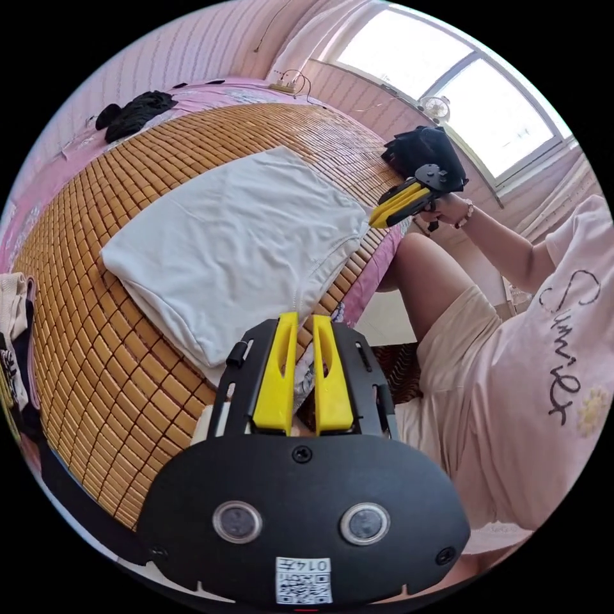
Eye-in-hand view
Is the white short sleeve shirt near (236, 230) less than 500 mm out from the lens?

yes

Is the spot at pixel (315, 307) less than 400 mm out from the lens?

yes

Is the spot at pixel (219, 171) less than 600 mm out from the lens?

yes

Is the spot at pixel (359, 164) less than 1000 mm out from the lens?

yes

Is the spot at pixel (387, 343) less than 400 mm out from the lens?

no

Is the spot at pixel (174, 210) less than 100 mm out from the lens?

no

